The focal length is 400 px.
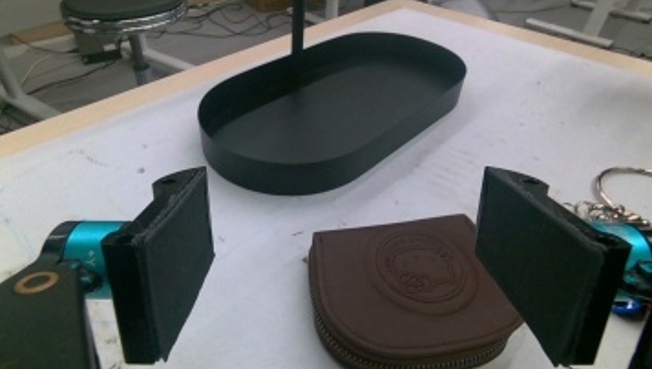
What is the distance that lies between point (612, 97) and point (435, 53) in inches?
7.68

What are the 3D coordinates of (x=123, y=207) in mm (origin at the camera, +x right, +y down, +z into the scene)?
(-144, 16, 274)

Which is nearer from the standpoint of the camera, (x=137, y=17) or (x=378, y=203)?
(x=378, y=203)

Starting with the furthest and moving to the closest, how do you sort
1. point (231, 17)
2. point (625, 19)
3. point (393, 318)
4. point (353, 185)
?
point (625, 19), point (231, 17), point (353, 185), point (393, 318)

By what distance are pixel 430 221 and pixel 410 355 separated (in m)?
0.091

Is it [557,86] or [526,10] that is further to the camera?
[526,10]

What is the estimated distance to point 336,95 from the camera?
41.3cm

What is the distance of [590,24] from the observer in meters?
2.306

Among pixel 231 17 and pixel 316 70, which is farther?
pixel 231 17

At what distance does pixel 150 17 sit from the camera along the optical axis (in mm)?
967

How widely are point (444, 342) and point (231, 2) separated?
285.4 centimetres

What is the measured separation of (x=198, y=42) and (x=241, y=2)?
715 millimetres

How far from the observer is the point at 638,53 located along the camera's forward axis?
219.6 cm

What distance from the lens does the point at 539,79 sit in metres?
0.467

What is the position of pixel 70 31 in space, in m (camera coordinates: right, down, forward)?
(-1.368, -0.817, 2.053)

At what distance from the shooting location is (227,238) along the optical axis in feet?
0.844

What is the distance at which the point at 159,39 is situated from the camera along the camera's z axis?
213.2 centimetres

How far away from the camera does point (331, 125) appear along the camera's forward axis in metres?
0.370

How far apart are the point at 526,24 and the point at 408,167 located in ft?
8.608

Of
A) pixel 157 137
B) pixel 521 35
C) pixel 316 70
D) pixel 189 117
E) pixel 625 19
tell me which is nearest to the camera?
pixel 157 137

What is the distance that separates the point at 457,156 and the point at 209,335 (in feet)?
0.797

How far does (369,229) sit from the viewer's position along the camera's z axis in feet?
0.780

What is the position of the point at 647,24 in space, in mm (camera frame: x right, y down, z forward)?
(2009, -1001, 2563)
